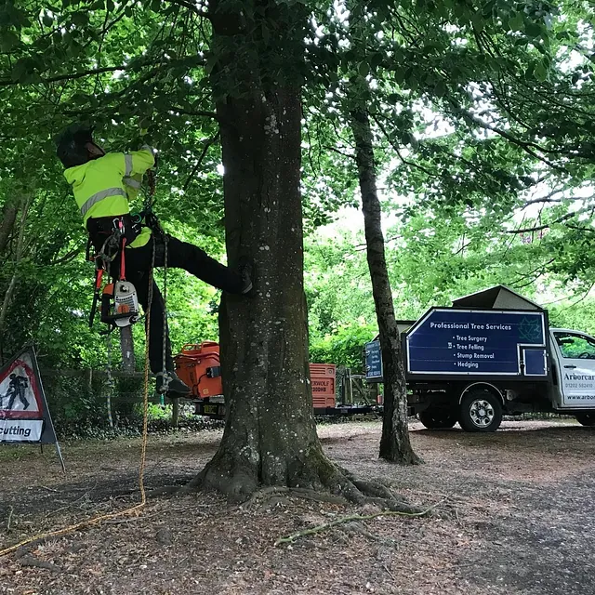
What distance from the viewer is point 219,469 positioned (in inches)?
208

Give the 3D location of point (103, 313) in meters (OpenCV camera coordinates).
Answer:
(-1.60, 0.13, 4.97)

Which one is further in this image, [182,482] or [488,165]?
[488,165]

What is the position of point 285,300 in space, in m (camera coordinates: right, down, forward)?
(-0.11, 0.03, 5.59)

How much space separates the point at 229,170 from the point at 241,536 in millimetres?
3367

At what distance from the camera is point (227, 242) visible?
5.87 meters

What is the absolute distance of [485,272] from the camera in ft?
53.7

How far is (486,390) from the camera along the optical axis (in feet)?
43.0

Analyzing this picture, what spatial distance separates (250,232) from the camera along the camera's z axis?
565 centimetres

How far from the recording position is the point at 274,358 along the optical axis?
17.8ft

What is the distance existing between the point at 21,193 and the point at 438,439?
8770 millimetres

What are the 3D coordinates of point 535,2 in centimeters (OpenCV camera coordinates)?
(182, -226, 462)

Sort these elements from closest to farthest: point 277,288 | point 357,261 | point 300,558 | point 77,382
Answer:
point 300,558
point 277,288
point 77,382
point 357,261

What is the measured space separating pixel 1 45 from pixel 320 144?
611 cm

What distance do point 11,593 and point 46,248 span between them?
1230 centimetres

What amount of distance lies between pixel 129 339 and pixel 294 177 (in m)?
10.5

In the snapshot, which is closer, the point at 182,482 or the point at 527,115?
the point at 182,482

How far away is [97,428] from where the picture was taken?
44.0 feet

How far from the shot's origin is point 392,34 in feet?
23.8

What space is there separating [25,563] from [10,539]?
2.05 ft

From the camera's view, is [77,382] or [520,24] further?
[77,382]

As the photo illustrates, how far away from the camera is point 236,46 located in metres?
4.86

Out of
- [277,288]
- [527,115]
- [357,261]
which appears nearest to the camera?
[277,288]
